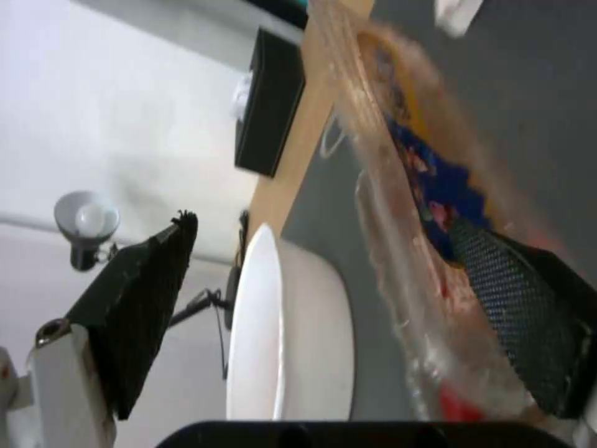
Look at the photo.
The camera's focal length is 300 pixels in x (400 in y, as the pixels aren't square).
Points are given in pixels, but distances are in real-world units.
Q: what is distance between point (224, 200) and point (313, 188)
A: 54.7 cm
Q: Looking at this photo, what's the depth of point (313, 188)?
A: 49.5 cm
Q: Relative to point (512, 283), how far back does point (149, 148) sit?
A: 74.9 cm
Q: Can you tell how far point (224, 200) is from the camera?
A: 97.6 cm
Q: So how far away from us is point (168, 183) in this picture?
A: 90.9 cm
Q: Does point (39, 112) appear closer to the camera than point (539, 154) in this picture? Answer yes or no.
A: No
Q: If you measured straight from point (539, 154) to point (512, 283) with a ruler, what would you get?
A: 13.1 cm
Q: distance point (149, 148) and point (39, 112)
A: 24.8 cm
